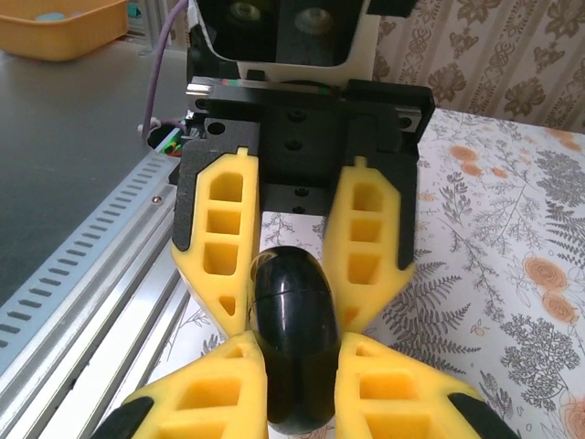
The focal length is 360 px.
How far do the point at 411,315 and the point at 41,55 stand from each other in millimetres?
687

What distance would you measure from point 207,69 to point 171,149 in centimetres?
12.3

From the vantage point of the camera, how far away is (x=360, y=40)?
123 millimetres

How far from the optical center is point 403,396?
0.236 feet

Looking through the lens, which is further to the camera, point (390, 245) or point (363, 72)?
point (363, 72)

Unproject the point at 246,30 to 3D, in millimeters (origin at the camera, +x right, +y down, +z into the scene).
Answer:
(-13, -52, 97)

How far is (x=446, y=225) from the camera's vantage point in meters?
0.390

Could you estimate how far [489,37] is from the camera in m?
0.596

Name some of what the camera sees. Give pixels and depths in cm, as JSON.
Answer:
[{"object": "black charging case", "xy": [291, 329], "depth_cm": 8.3}]

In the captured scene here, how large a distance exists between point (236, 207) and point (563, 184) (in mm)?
523

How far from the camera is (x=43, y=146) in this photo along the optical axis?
1.394ft

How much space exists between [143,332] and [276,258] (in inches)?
8.50

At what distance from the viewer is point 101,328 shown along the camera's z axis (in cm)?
26.6

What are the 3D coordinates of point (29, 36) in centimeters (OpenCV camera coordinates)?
(-41.9, -28.9, 55.8)

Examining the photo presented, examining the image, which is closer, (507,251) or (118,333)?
(118,333)

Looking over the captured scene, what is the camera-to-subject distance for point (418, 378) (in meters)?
0.070

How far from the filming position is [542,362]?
27.8cm

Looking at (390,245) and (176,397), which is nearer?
(176,397)
